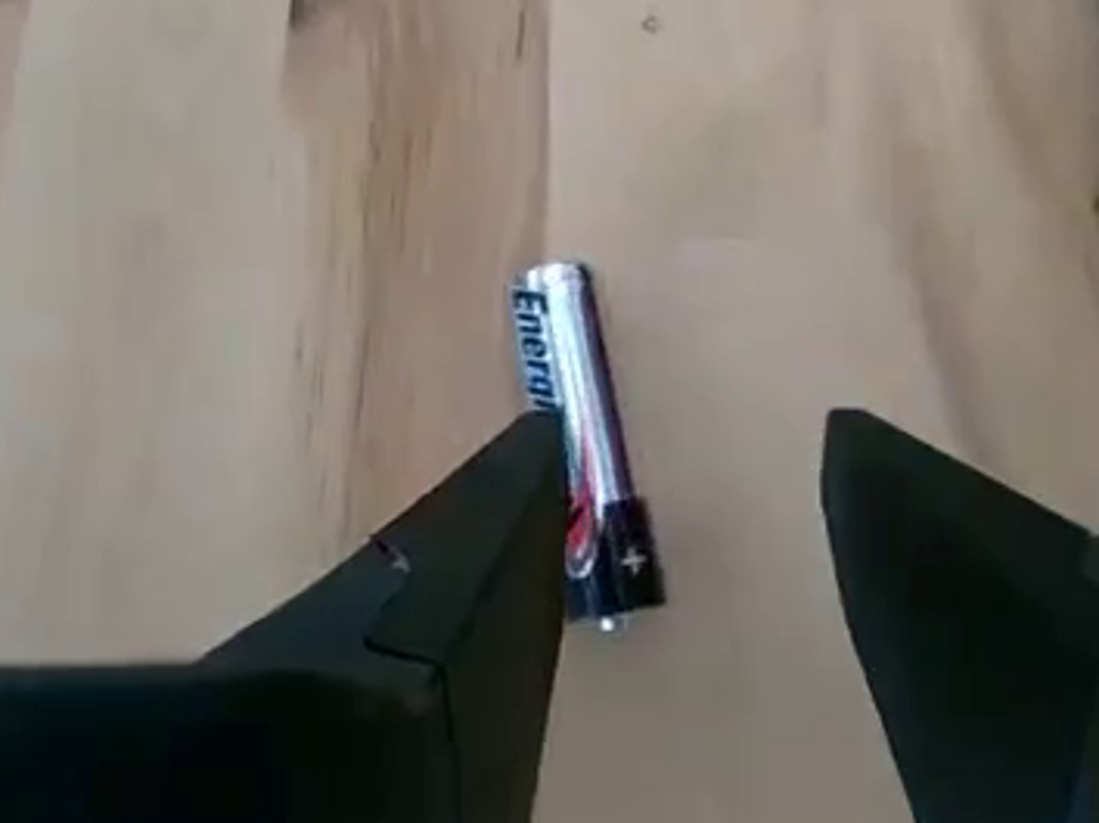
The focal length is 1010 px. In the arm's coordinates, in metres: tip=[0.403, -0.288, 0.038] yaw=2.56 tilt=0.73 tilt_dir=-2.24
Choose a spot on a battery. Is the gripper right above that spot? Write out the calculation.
Battery: pixel (610, 563)
Spot straight below the gripper: (661, 502)
Offset right in the image ≈ -0.007 m
Offset up in the image ≈ -0.009 m
Image right, in the arm's axes = (cos(yaw), sin(yaw)) = (cos(2.56), sin(2.56)) = (-0.836, 0.549)
Image up, in the arm's axes = (-sin(yaw), cos(yaw)) = (-0.549, -0.836)
Move = offset right * image right + offset up * image up = -0.007 * (-0.836, 0.549) + (-0.009) * (-0.549, -0.836) = (0.011, 0.004) m
Target = tip + move = (0.403, -0.288) + (0.011, 0.004) = (0.414, -0.284) m
Distance to move = sqrt(0.011^2 + 0.004^2) = 0.012 m
Lined up (within 0.02 m)? 0.012 < 0.02, so yes
